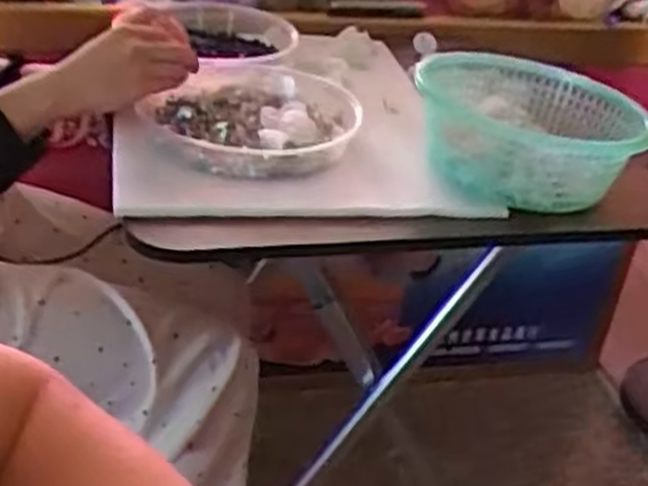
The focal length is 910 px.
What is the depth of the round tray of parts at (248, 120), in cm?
94.5
